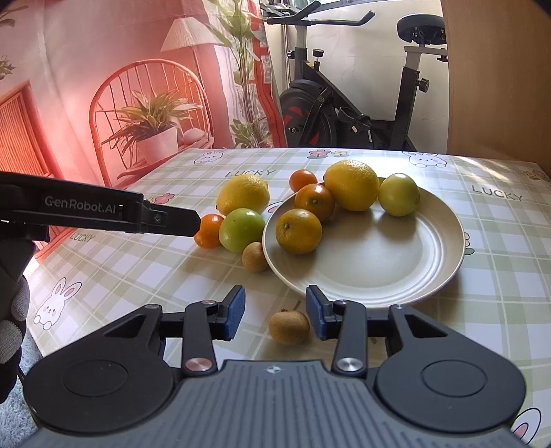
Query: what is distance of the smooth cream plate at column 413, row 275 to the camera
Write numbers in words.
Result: Nineteen centimetres
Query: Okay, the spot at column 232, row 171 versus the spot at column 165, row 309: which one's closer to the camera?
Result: The spot at column 165, row 309
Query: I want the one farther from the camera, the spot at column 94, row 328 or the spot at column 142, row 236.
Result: The spot at column 142, row 236
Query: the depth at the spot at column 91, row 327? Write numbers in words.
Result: Twenty-one centimetres
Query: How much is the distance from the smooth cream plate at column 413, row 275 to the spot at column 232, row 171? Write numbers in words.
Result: Thirty-five centimetres
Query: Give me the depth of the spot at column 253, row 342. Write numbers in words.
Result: Eighteen centimetres
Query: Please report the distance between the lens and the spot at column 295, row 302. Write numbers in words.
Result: Twenty centimetres
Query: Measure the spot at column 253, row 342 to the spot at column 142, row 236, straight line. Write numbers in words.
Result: Twenty-four centimetres
